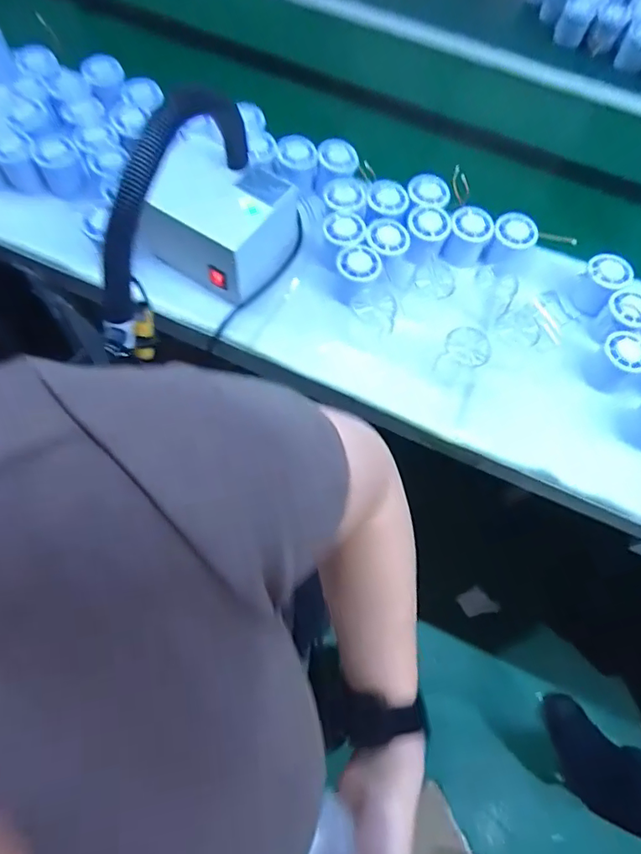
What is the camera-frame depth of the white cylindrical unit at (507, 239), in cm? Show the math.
Opposite edges: (521, 213), (499, 267)
Physical span parallel to the image plane: about 8.0 cm
Span in the image = sqrt((521 - 499)^2 + (267 - 213)^2) = 58 px
Focal length: about 520 px
Depth = focal length * physical span / span in the image = 520 * 8.0 / 58 = 71.7 cm
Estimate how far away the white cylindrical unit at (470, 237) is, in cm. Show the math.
Opposite edges: (478, 207), (458, 268)
Physical span parallel to the image plane: about 8.7 cm
Span in the image = sqrt((478 - 458)^2 + (268 - 207)^2) = 64 px
Depth = focal length * physical span / span in the image = 520 * 8.7 / 64 = 70.7 cm
